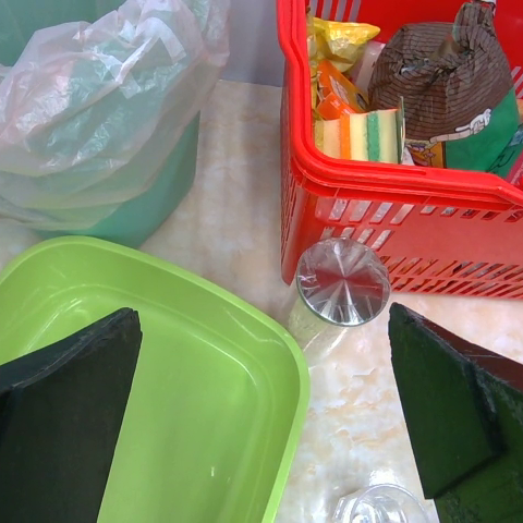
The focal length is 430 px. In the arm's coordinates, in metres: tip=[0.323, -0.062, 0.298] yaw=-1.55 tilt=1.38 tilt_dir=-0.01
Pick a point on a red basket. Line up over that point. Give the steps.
Red basket: at (461, 233)
Spot straight below the gripper: (221, 427)
Offset right in the picture ~ 0.167 m
Offset up in the picture ~ 0.121 m
Picture right, in the arm's axes = (cos(yaw), sin(yaw)) = (cos(-1.55), sin(-1.55)) = (0.021, -1.000)
Picture up, in the arm's axes = (-sin(yaw), cos(yaw)) = (1.000, 0.021)
Move = offset right * picture right + offset up * picture up = 0.167 * (0.021, -1.000) + 0.121 * (1.000, 0.021) = (0.125, -0.164) m
New position = tip + move = (0.323, -0.062) + (0.125, -0.164) = (0.448, -0.226) m
Length of the move = sqrt(0.125**2 + (-0.164)**2) = 0.206 m
Lined up already (within 0.02 m)? 0.206 >= 0.02, so no
